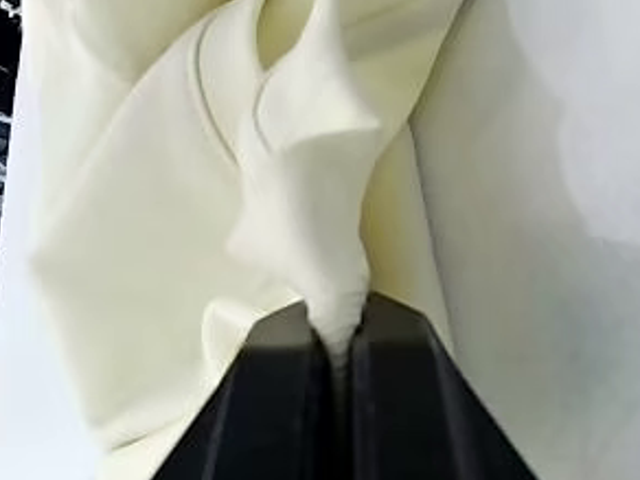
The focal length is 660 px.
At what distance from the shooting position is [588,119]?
0.355ft

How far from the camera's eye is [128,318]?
16.4cm

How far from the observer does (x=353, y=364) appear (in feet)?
0.249

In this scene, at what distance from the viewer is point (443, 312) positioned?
118 millimetres

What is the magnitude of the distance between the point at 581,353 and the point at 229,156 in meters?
0.082

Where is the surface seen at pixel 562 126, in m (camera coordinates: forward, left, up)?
(0.113, -0.042, 0.020)

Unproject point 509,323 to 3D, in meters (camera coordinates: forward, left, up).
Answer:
(0.111, -0.033, -0.014)

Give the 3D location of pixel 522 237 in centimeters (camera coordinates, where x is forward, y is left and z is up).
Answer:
(11.4, -3.6, 0.0)

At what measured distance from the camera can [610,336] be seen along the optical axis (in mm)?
93

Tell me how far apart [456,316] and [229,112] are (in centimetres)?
6.3

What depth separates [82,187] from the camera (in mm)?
165

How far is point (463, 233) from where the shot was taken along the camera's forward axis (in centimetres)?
12.6

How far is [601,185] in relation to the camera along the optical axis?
10.2cm

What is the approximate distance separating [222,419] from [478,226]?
0.233 ft

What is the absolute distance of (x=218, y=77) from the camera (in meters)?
0.145
